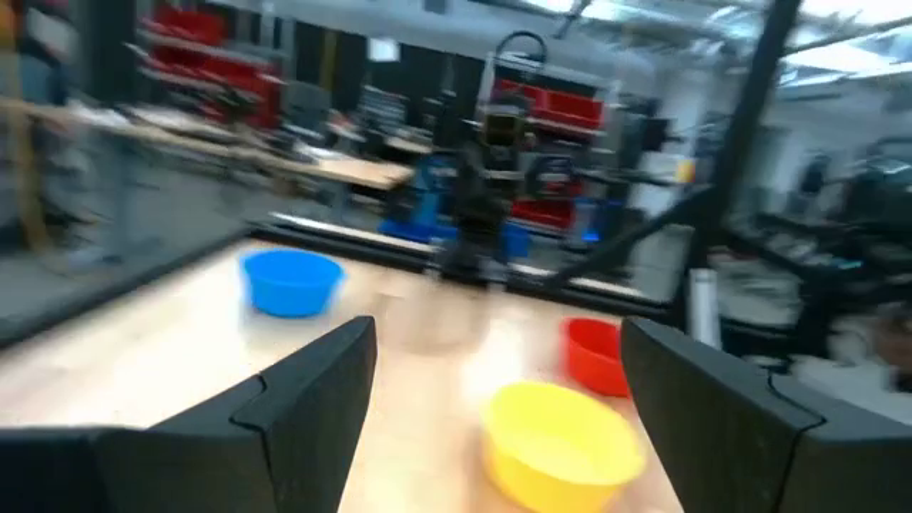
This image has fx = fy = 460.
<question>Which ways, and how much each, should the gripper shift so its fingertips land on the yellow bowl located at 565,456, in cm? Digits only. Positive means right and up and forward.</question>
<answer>8.0, -23.8, 21.8</answer>
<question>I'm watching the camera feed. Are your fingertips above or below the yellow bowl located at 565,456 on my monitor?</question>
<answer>above</answer>
